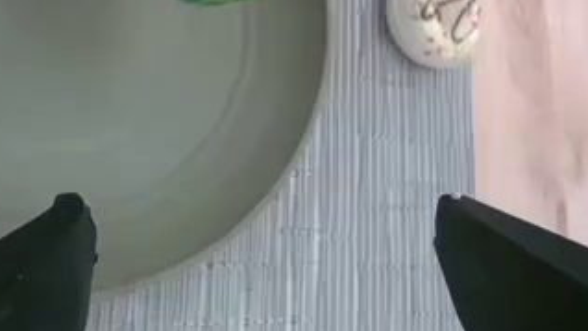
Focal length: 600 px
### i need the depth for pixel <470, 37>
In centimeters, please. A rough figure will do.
Around 28 cm.

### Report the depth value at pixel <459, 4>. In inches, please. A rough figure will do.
The camera is 11 in from pixel <459, 4>.

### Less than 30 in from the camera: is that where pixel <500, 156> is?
yes

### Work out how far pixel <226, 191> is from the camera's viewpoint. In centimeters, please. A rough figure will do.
That's 20 cm.

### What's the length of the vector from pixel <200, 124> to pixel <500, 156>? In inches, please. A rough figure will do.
About 7 in.

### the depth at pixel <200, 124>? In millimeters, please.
About 209 mm from the camera.

